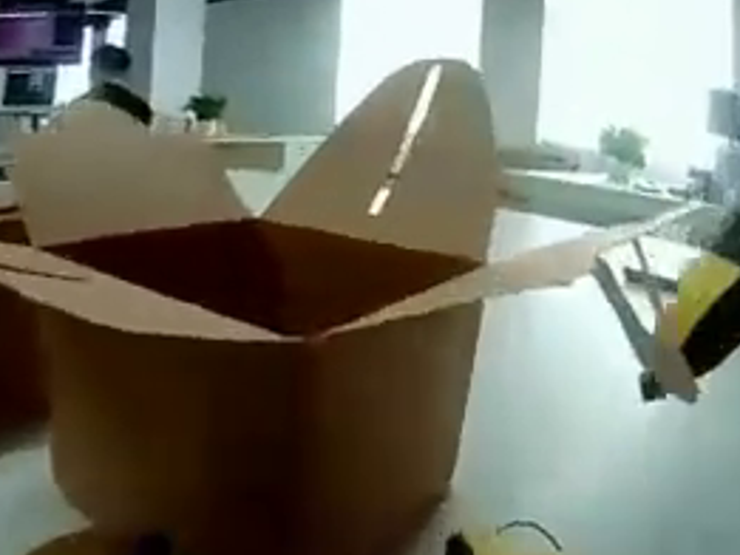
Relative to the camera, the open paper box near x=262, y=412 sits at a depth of 0.11m.
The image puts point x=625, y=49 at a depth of 3.94m.
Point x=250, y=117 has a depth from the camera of 5.25m.
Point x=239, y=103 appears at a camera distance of 5.28m.
